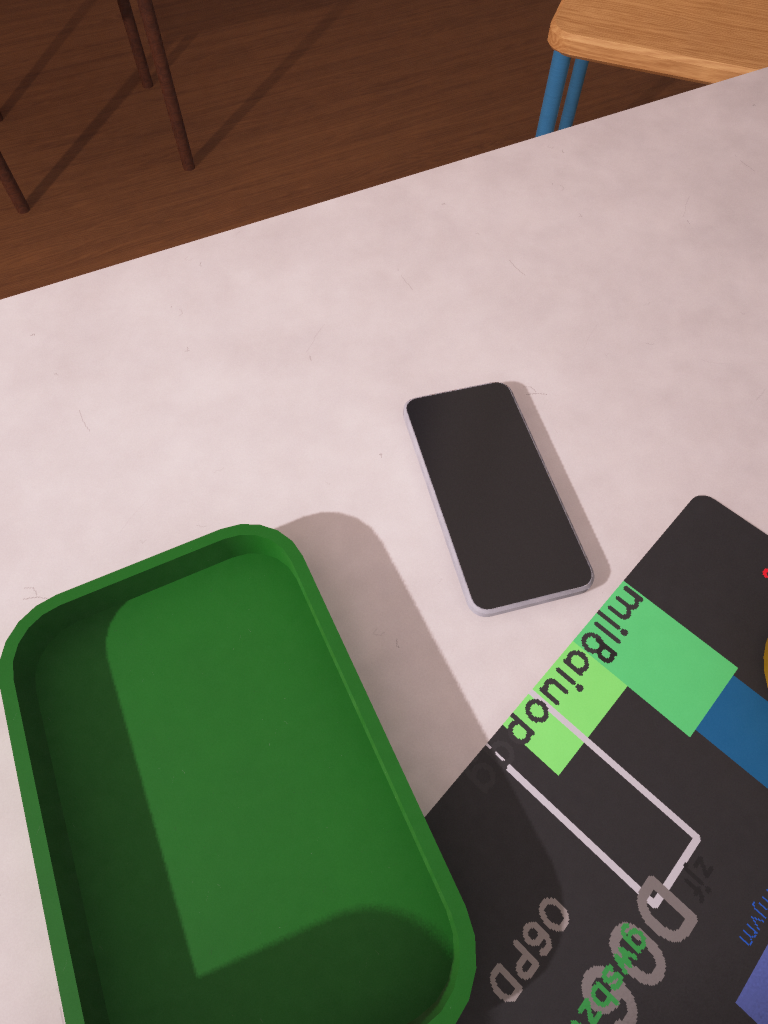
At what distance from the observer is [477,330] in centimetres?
45.0

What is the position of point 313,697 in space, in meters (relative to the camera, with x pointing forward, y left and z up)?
(0.323, 0.035, -0.093)

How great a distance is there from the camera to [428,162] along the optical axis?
1.541 meters

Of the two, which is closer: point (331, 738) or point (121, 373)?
point (331, 738)

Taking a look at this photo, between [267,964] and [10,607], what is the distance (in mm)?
220

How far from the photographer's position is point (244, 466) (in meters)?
0.394

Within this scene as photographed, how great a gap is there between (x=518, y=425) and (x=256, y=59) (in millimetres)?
1845

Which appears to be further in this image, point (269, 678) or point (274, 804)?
point (269, 678)

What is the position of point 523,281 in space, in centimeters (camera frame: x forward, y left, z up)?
(47.4, -10.2, 16.9)

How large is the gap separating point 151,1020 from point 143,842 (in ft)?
0.215

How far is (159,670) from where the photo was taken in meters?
0.329

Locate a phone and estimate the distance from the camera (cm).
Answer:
(495, 500), 37.4 cm

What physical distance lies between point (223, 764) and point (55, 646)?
11.0cm

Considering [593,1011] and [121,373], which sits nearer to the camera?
[593,1011]

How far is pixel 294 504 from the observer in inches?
15.01

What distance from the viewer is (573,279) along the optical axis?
18.73 inches

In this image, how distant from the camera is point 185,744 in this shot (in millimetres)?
312

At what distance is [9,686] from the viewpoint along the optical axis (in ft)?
0.991
